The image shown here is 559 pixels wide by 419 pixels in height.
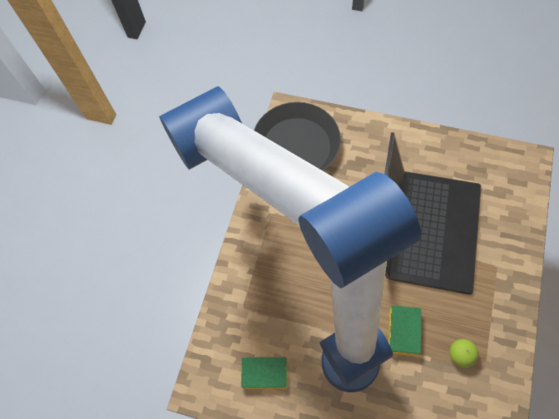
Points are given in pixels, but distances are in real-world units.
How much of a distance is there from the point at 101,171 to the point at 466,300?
163.2 centimetres

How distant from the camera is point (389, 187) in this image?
2.098 feet

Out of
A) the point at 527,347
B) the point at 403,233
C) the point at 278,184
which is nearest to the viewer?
the point at 403,233

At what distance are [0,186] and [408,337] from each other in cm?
188.2

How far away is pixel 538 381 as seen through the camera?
6.307ft

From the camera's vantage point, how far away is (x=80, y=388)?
1989 millimetres

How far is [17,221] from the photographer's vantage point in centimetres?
227.5

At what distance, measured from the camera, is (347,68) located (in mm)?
2508

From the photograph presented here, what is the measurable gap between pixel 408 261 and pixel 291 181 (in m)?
0.736

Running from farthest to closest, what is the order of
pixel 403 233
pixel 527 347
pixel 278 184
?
pixel 527 347 → pixel 278 184 → pixel 403 233

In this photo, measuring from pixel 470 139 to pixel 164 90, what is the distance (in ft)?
4.890

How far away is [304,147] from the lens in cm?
152.1

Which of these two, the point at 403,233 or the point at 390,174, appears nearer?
the point at 403,233

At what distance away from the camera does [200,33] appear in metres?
2.634

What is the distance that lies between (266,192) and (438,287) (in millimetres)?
743

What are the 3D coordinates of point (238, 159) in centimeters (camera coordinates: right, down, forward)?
(-5.9, -7.2, 79.2)

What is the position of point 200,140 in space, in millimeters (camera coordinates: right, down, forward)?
(-125, -110, 868)

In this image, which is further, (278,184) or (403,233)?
(278,184)

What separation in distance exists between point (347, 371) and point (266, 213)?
51.7 centimetres

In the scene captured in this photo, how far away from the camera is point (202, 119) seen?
34.55 inches

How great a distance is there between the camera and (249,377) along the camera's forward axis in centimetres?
125.0

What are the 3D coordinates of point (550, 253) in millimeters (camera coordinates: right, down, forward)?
(1035, 170, 2106)
